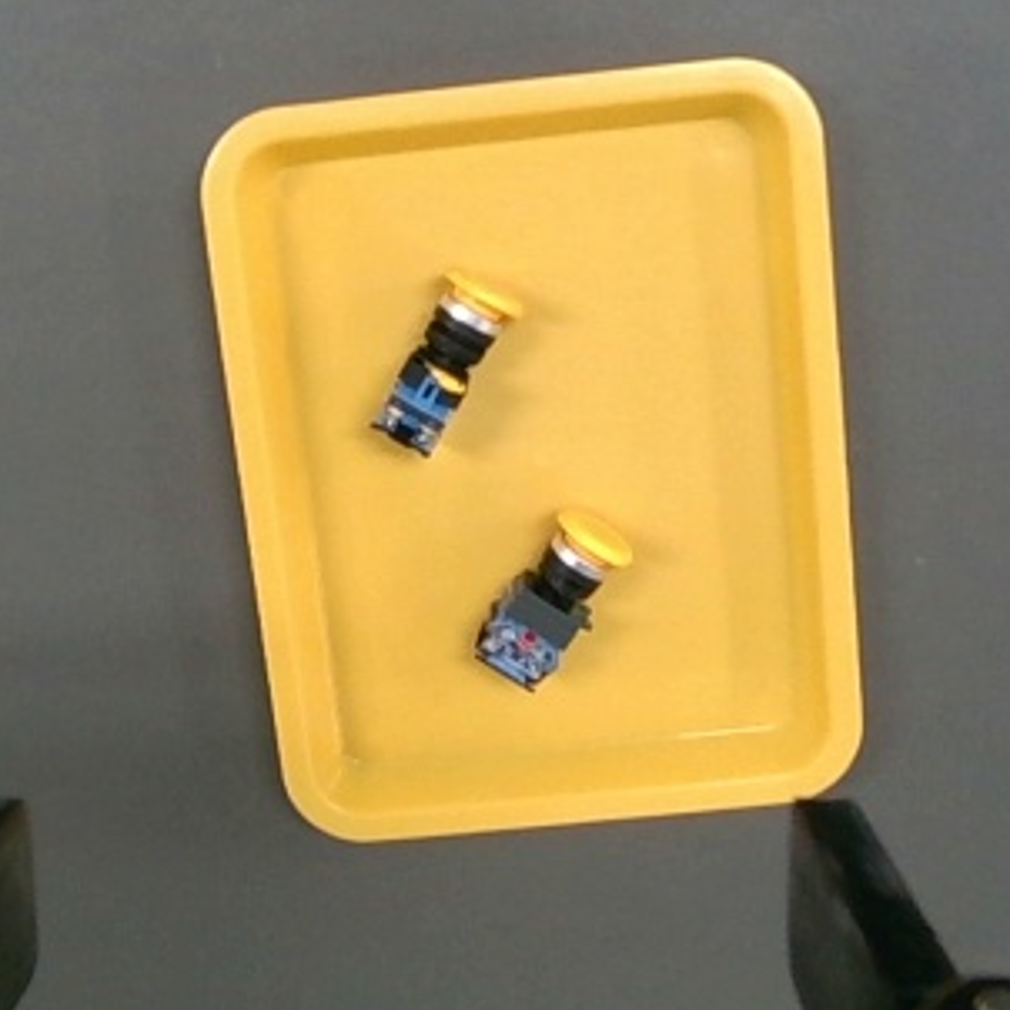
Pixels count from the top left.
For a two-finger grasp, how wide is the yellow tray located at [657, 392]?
Approx. 0.266 m.
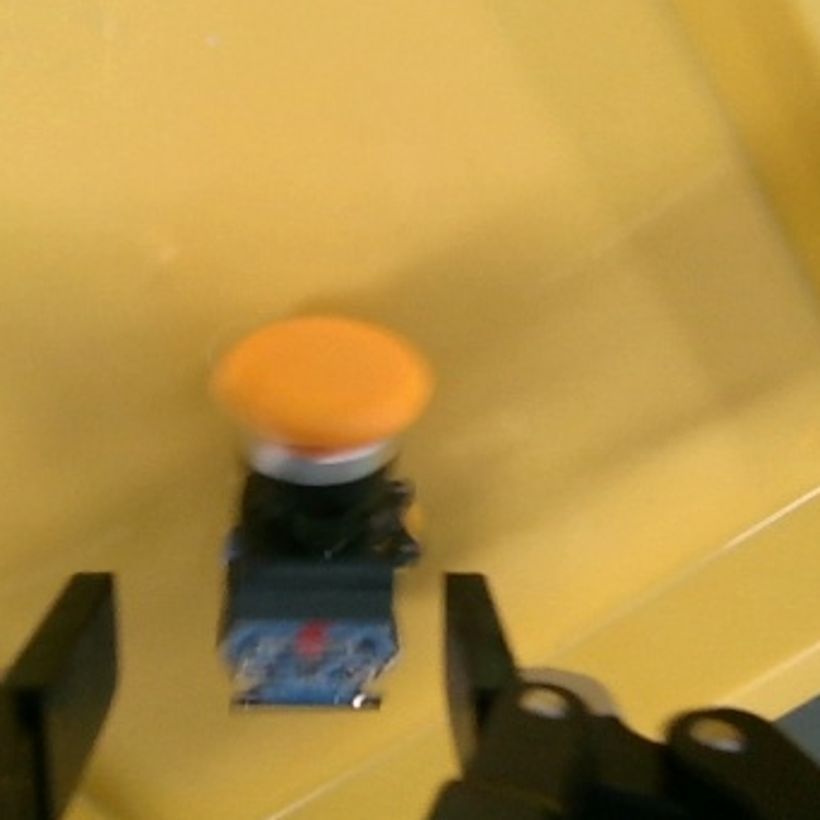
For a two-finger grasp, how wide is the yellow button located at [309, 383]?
Approx. 0.039 m.
